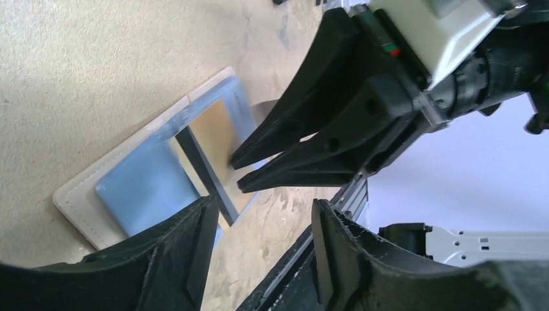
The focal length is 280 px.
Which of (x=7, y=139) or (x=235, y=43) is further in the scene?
(x=235, y=43)

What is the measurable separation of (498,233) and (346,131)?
331 mm

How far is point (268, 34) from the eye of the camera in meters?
0.30

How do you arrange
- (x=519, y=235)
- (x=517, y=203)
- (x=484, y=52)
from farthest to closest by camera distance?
(x=517, y=203)
(x=519, y=235)
(x=484, y=52)

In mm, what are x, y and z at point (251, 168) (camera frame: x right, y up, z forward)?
(-22, -9, 232)

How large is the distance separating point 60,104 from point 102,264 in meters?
0.10

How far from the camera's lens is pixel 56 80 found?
125 millimetres

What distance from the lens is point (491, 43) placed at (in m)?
0.16

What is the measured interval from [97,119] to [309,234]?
31.7 cm

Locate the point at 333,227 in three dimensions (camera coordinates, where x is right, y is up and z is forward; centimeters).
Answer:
(1.9, -2.5, 9.8)

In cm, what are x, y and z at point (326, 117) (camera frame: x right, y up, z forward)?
(3.3, 2.7, 19.1)

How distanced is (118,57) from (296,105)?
10.2 centimetres

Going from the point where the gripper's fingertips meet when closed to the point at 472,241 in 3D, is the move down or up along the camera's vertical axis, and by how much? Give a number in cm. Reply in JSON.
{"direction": "down", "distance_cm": 8.3}

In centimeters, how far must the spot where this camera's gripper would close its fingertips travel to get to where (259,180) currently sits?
4.3

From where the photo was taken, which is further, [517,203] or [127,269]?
[517,203]

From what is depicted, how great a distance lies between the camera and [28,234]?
116 mm

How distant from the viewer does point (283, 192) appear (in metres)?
0.32

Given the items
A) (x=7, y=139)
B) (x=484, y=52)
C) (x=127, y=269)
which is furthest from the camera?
(x=484, y=52)

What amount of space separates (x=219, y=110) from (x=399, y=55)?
119mm

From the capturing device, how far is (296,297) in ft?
1.13

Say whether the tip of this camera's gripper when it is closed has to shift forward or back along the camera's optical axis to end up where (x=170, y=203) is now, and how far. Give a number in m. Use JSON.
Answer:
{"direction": "forward", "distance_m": 0.019}

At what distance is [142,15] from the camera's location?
16.3 centimetres

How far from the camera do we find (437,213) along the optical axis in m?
0.66

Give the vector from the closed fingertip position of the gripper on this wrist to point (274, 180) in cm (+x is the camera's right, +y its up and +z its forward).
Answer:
(0.5, 0.8, 4.4)

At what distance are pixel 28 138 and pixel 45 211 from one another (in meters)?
0.03

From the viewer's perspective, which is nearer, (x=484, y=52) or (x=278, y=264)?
(x=484, y=52)

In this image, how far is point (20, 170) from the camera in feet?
0.37
